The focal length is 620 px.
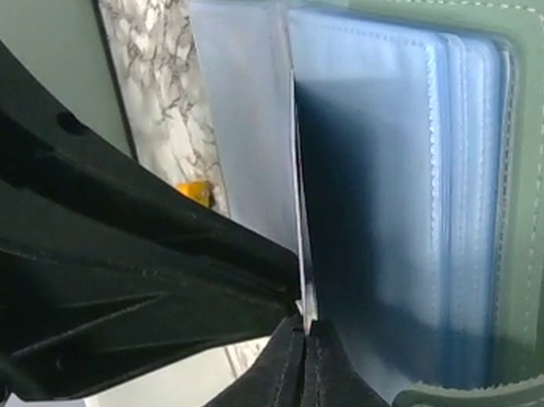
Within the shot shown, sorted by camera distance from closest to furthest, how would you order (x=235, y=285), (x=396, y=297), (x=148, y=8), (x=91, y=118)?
1. (x=396, y=297)
2. (x=235, y=285)
3. (x=148, y=8)
4. (x=91, y=118)

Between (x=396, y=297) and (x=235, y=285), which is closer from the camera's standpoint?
(x=396, y=297)

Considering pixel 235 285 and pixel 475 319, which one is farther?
pixel 235 285

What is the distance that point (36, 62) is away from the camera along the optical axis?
0.414 m

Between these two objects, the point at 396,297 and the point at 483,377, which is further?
the point at 396,297

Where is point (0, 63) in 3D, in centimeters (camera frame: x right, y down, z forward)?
(-7.2, -3.7, 17.6)

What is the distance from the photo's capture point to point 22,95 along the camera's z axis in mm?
176

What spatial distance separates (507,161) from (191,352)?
11.8 cm

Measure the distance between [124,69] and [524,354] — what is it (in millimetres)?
350

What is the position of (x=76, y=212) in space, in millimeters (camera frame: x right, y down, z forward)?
(-50, 3, 163)

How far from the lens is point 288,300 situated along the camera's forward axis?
175 millimetres

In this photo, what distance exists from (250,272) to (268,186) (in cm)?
3.1

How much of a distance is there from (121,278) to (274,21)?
0.257 ft

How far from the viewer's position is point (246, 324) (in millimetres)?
177

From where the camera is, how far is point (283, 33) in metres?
0.152

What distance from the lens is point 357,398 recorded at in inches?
3.54

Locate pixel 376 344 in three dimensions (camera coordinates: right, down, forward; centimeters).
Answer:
(2.6, 3.6, 15.1)

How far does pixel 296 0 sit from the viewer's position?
0.151 m

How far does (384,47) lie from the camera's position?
0.378 ft

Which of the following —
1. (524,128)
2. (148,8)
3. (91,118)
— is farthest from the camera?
(91,118)

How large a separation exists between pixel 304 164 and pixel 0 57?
0.088 meters

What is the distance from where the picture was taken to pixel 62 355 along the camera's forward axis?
187 mm

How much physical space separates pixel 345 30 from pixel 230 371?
266mm
